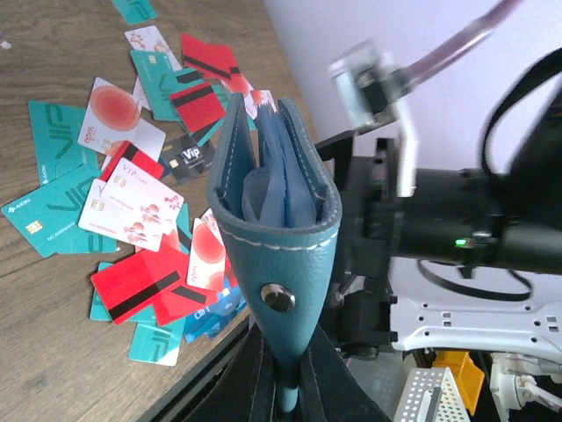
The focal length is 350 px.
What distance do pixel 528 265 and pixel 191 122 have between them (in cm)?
40.6

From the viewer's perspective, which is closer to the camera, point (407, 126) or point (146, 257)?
point (407, 126)

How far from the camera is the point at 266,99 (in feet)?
1.977

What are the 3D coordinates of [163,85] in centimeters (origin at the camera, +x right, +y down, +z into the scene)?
(-15.5, -16.4, 43.8)

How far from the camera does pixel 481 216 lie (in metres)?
0.180

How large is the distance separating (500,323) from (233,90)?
484mm

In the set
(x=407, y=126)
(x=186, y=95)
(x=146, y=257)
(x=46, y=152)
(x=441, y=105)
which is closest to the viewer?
(x=407, y=126)

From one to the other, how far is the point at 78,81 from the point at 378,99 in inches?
13.29

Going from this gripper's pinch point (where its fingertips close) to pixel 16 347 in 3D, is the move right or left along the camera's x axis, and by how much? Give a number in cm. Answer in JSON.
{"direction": "left", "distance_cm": 21.6}

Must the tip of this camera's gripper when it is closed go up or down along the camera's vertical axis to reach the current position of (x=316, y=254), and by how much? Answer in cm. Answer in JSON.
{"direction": "up", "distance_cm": 2.8}

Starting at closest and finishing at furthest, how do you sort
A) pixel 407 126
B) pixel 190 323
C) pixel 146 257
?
pixel 407 126
pixel 146 257
pixel 190 323

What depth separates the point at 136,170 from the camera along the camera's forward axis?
1.259 feet

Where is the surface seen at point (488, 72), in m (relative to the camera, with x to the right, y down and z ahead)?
(0.341, -0.236, 0.569)

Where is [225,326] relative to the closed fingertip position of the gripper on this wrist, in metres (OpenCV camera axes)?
(-0.076, 0.107, 0.338)

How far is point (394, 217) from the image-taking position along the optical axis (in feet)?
0.550

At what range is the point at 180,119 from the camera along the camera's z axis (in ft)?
1.468

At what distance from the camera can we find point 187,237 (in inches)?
16.44

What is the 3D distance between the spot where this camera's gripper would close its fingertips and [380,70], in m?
0.127

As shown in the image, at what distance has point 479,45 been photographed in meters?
0.562

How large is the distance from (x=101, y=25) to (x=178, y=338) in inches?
14.45

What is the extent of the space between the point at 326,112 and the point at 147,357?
58.3 centimetres

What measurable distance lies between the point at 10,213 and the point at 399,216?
1.029ft

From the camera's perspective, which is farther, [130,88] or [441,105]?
[441,105]

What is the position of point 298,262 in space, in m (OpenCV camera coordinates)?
(0.002, 0.008, 0.059)

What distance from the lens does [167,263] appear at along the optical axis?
387mm

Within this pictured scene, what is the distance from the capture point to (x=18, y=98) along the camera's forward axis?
0.314 meters

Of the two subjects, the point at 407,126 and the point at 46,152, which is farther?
the point at 46,152
